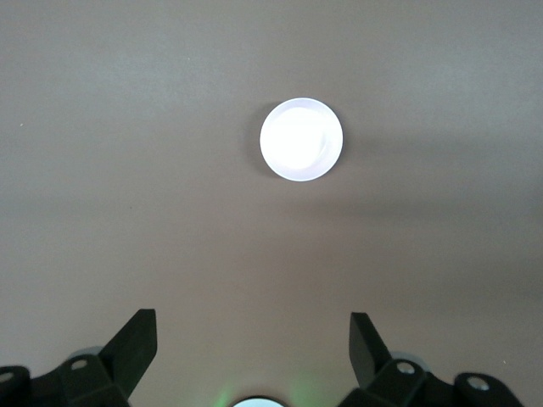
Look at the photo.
Is the spot at pixel (229, 393) at less than 100 centimetres from the camera?
yes

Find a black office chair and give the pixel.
not visible

How far away from the viewer does the spot at pixel (69, 241) sit? Use centimeters. Digits only.
56.9

